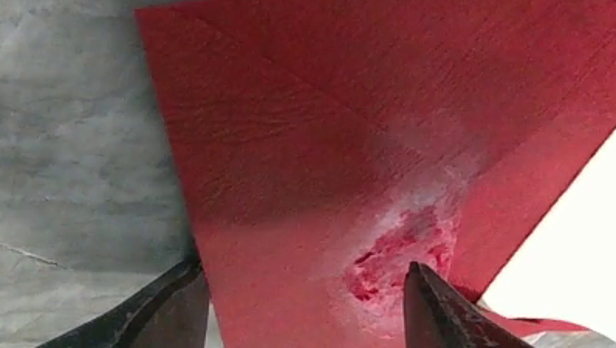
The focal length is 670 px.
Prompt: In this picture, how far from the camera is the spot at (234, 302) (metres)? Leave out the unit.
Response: 0.158

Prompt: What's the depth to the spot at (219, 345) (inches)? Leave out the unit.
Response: 7.1

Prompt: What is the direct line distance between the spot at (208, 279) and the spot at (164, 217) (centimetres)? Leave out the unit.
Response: 2.1

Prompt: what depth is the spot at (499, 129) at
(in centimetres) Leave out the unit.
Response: 13.8

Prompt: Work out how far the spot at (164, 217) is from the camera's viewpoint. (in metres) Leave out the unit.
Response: 0.134

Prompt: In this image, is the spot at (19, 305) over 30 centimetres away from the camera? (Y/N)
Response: N

